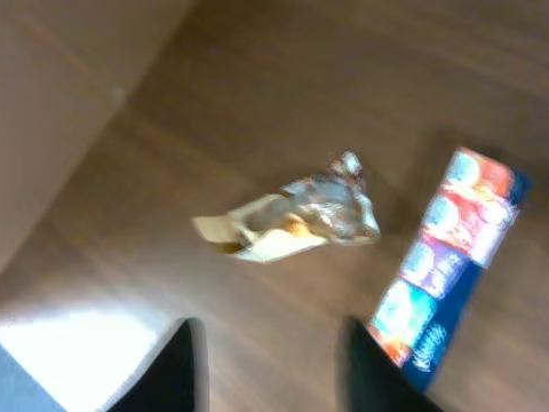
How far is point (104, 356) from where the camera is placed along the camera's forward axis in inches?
19.51

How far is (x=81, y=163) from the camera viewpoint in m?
0.587

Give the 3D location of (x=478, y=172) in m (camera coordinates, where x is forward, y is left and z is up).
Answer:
(0.383, -0.217, 0.036)

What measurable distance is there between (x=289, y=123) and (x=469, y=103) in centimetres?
23.5

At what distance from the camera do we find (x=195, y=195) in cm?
52.5

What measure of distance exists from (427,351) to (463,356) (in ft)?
0.254

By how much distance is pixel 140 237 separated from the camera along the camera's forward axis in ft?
1.734

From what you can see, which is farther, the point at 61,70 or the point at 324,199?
the point at 61,70

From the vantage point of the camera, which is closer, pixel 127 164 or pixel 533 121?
pixel 533 121

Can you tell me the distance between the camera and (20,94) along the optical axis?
1.529 ft

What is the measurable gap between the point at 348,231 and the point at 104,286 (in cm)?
34.7

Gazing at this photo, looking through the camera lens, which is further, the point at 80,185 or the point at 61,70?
the point at 80,185

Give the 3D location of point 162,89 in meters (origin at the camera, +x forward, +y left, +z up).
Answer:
(0.587, 0.173, 0.181)

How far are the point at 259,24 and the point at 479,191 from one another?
0.409 m

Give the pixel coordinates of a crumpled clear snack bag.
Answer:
[301, 218]

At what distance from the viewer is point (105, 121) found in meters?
0.591

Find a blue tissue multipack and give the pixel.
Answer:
(444, 269)

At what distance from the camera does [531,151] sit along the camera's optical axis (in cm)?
43.0

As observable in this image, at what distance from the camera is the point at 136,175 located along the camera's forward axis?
557 mm
